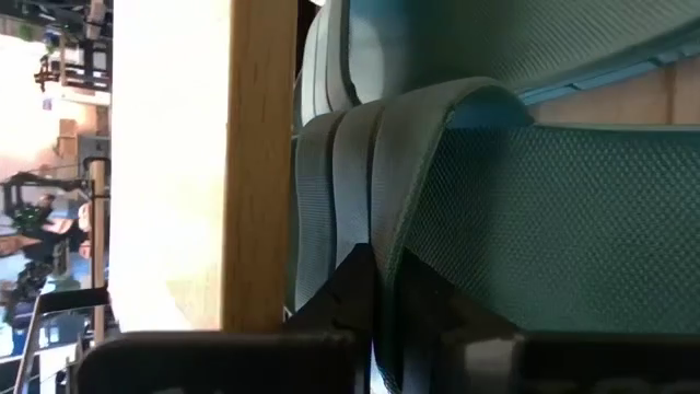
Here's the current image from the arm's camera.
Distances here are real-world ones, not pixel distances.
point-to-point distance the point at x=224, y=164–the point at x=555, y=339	5.7cm
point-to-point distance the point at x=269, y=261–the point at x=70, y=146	376.6cm
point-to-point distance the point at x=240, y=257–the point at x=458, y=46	13.5cm
